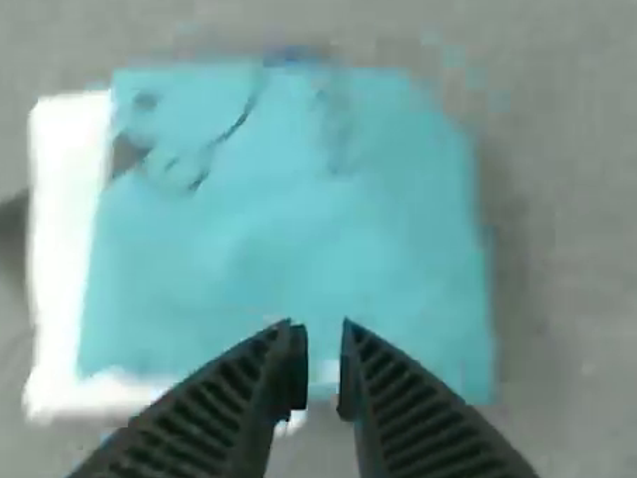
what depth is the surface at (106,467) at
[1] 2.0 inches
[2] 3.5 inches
[2] 3.5 inches
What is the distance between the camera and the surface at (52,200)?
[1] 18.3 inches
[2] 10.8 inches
[2] 10.8 inches
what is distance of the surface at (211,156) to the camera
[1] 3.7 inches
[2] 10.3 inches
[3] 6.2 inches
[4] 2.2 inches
[2] 10.3 inches
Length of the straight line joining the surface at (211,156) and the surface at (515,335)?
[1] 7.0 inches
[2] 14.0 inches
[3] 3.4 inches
[1] 7.0 inches
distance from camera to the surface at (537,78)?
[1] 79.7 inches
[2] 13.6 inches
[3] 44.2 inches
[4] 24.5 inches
[2] 13.6 inches
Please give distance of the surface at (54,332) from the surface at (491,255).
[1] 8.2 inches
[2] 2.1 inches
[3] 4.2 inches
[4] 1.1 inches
[1] 8.2 inches
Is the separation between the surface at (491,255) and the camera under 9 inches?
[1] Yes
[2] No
[2] No
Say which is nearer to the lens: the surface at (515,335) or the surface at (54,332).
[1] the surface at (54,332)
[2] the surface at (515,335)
[1] the surface at (54,332)
